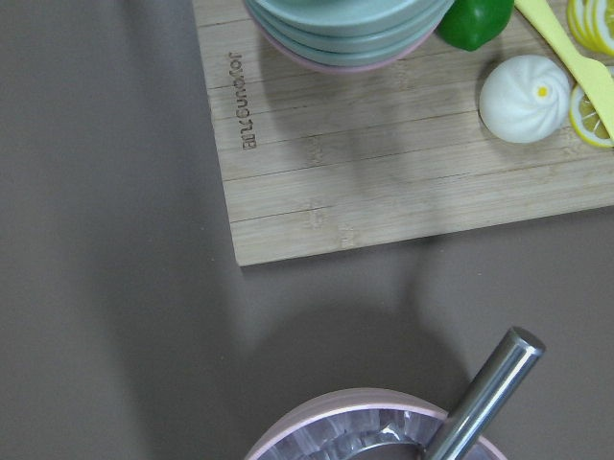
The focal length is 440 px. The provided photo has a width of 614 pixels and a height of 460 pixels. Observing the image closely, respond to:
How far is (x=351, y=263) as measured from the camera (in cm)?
34.6

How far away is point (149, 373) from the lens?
0.35m

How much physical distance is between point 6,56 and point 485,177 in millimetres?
374

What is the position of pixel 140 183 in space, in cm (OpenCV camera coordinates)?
(-12.9, -3.5, 34.1)

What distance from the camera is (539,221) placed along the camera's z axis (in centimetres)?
34.6

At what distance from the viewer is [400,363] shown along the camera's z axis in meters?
0.35

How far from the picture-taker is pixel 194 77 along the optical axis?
0.34m

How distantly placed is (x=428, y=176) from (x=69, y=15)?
0.30 m

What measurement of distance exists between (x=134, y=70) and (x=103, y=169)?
79 mm

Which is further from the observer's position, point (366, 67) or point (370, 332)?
point (370, 332)

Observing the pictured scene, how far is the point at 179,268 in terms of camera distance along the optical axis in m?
0.34

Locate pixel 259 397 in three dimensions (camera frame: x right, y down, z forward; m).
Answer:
(-0.038, 0.133, 0.349)

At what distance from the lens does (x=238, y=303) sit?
34.6 cm

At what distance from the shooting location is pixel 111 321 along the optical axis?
34.5 centimetres

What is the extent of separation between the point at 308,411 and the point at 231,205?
152mm

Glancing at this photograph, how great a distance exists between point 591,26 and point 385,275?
232mm

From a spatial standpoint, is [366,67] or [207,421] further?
[207,421]

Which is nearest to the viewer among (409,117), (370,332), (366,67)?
(366,67)

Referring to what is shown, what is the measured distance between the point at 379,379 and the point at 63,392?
24.8 centimetres

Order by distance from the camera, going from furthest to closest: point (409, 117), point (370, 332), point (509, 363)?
point (370, 332)
point (409, 117)
point (509, 363)

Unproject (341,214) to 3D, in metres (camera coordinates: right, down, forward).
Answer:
(0.024, -0.011, 0.328)

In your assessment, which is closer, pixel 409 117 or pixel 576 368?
pixel 409 117

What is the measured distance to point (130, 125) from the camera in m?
0.34
